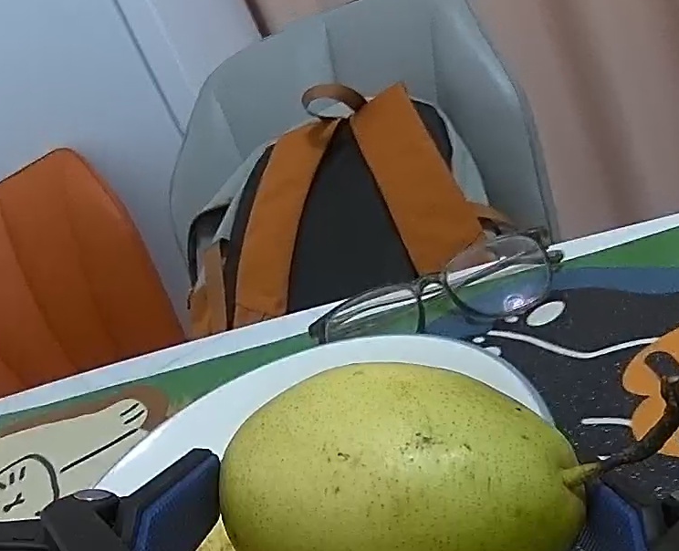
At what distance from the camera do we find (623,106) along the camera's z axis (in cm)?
130.9

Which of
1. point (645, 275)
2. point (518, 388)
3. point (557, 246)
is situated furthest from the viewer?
point (557, 246)

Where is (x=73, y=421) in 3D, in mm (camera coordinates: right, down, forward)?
(-193, 103, 457)

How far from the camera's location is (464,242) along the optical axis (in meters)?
0.602

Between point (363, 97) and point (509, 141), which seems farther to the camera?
point (363, 97)

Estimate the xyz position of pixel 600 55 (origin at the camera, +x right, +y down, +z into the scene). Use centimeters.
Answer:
(53.0, -46.0, 128.0)

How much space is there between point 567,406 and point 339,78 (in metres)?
0.613

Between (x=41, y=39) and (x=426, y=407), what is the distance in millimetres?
1115

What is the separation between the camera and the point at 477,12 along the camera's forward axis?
1.302 metres

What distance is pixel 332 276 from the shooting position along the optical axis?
2.114 feet

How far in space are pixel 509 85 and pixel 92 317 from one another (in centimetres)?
76.3

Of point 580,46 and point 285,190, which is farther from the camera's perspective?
point 580,46

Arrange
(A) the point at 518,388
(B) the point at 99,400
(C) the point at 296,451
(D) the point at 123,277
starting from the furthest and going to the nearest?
(D) the point at 123,277, (B) the point at 99,400, (A) the point at 518,388, (C) the point at 296,451

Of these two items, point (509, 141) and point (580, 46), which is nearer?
point (509, 141)

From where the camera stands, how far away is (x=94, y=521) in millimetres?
87

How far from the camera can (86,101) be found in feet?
3.456

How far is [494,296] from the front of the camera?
0.343 m

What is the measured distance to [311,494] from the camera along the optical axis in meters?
0.112

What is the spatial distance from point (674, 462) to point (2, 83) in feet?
3.867

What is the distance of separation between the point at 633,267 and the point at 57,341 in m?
1.001

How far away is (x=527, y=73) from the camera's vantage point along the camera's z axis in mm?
1337

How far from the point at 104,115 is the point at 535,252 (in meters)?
0.899

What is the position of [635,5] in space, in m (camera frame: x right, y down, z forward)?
(0.597, -0.561, 1.224)
